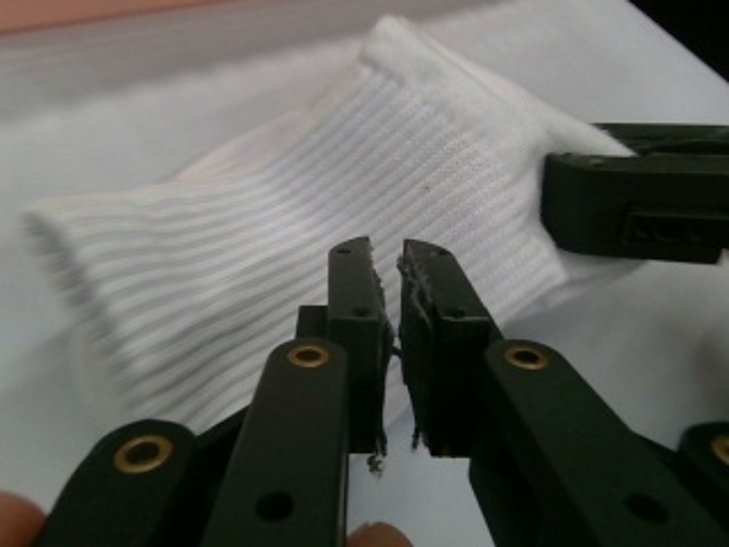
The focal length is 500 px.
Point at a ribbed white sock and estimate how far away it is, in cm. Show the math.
Pixel: (187, 256)
Edge pixels: (72, 304), (580, 121)
Apparent size = sqrt((580 - 72)**2 + (304 - 121)**2) = 540 px
Physical size ~ 11.2 cm
Distance = focal length * physical size / apparent size = 500 * 11.2 / 540 = 10.4 cm
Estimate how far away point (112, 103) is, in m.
0.154
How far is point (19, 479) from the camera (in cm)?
10.3
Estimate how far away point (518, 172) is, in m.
0.108
